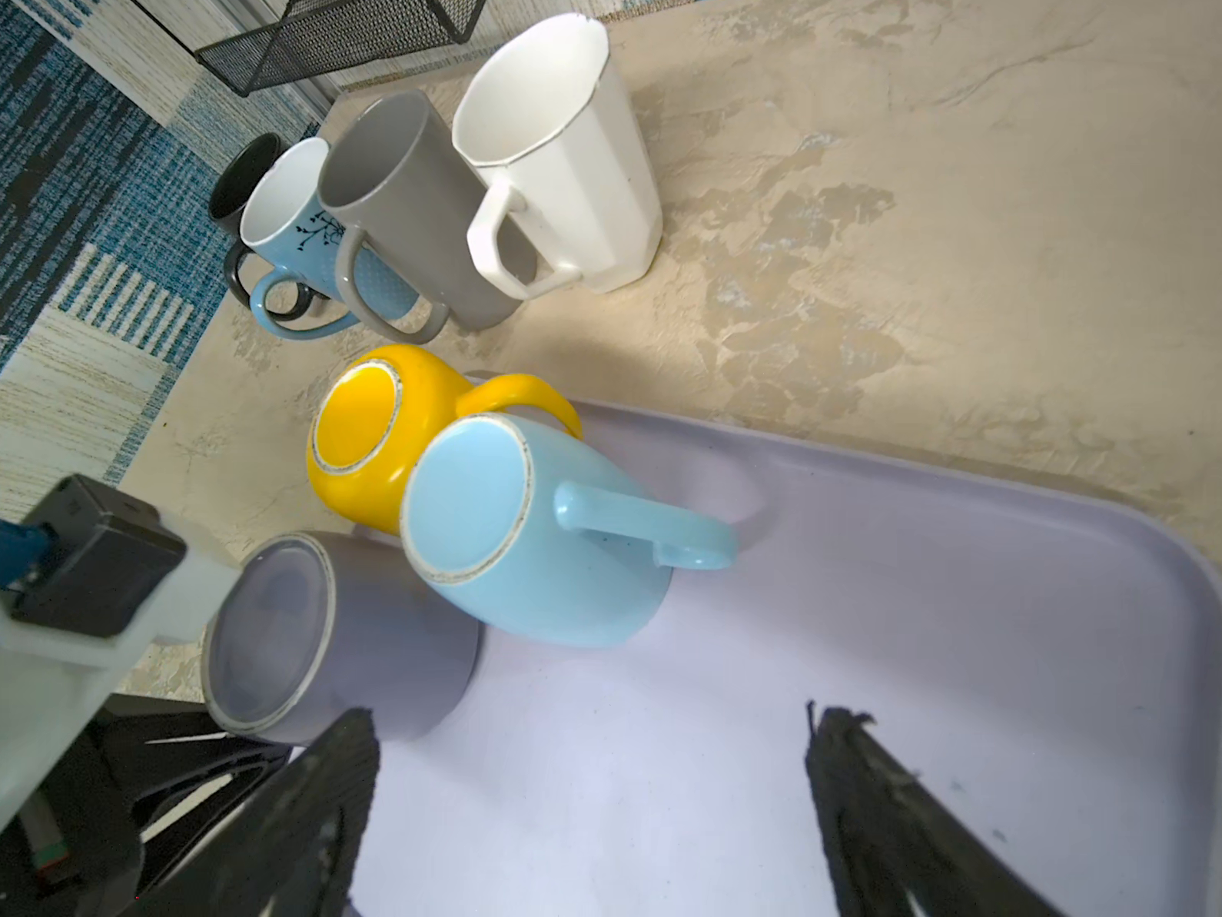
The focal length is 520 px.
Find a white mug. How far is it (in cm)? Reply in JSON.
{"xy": [542, 85], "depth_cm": 27.0}
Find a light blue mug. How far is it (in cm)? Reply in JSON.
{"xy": [537, 537], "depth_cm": 16.5}
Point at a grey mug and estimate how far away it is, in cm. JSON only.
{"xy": [399, 184], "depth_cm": 26.6}
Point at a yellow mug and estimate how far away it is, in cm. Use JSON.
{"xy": [399, 396], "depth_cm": 22.0}
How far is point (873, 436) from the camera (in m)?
0.23
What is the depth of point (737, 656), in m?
0.22
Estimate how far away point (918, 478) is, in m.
0.21
